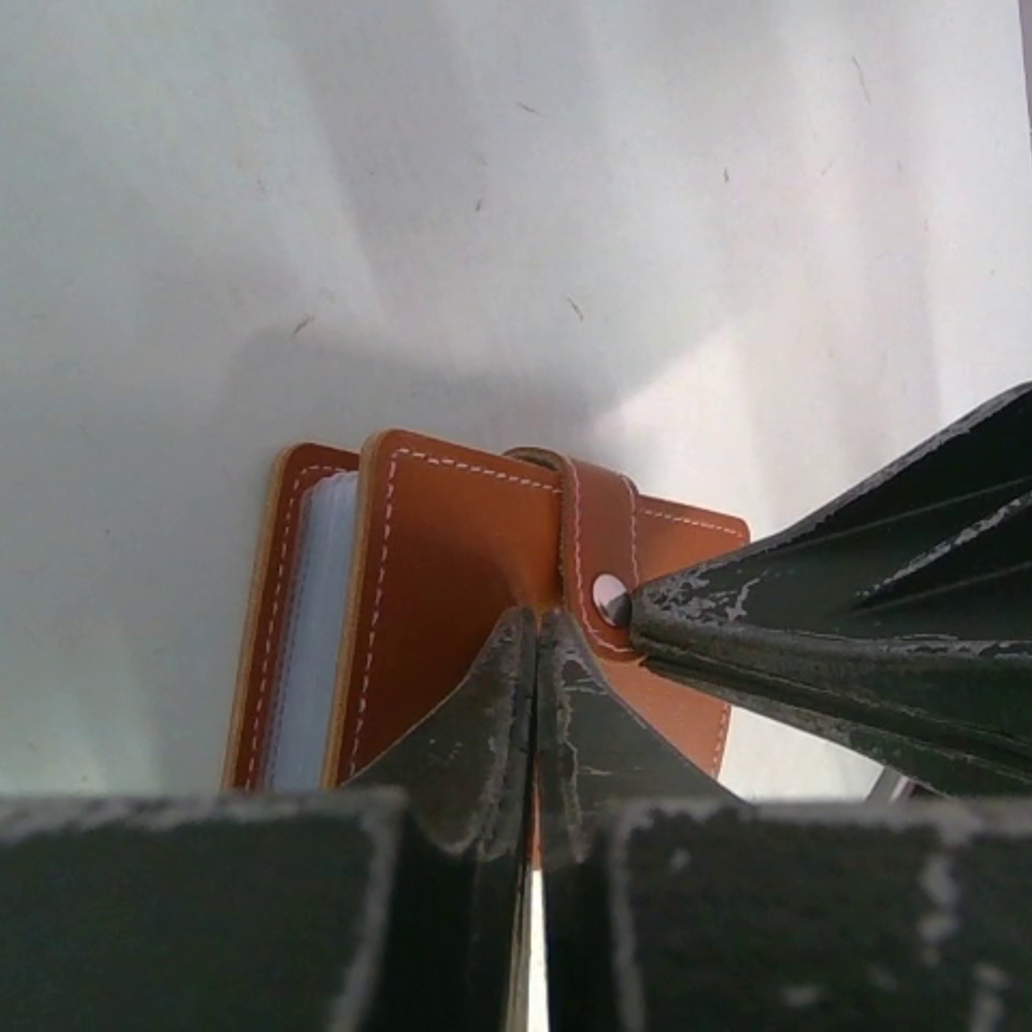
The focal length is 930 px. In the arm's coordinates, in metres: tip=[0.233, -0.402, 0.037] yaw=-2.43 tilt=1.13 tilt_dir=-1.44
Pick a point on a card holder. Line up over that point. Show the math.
Card holder: pixel (486, 532)
Going straight down, the gripper lands at: (536, 629)
Gap right in the picture ≈ -0.010 m
Gap up in the picture ≈ 0.016 m
Picture right, in the arm's axes = (cos(yaw), sin(yaw)) = (cos(-2.43), sin(-2.43)) = (-0.757, -0.653)
Picture up, in the arm's axes = (-sin(yaw), cos(yaw)) = (0.653, -0.757)
Move = gap right × picture right + gap up × picture up = -0.010 × (-0.757, -0.653) + 0.016 × (0.653, -0.757) = (0.018, -0.006) m
Target = tip + move = (0.233, -0.402) + (0.018, -0.006) = (0.251, -0.408) m
Distance to move = √(0.018² + (-0.006)²) = 0.019 m
Lined up before the move (within 0.02 m)? 0.019 < 0.02, so yes
